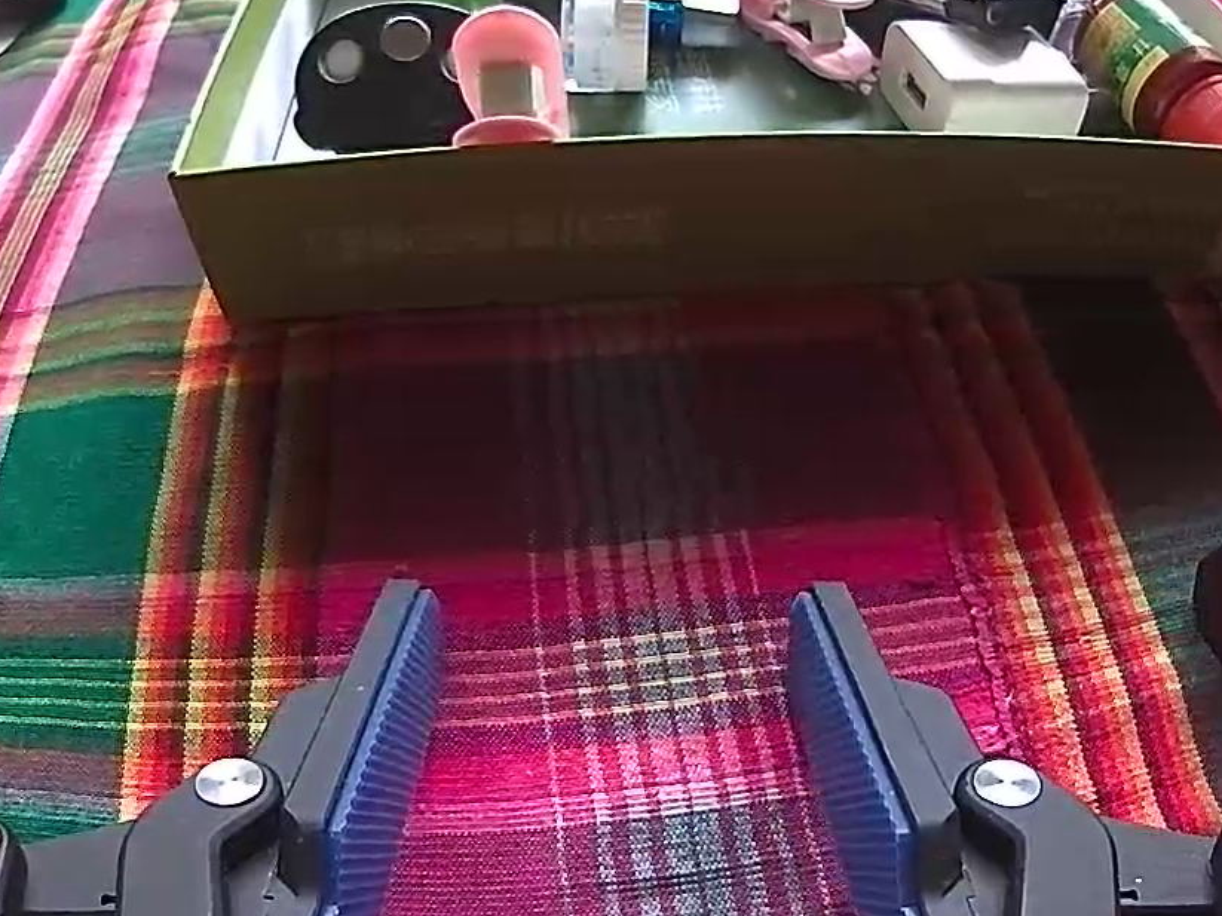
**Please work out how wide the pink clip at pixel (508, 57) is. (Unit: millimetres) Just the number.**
18

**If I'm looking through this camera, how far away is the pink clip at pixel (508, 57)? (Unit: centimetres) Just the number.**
14.4

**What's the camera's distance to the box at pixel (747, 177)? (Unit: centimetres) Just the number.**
14.6

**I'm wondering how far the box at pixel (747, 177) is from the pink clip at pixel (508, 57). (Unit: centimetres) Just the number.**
4.4

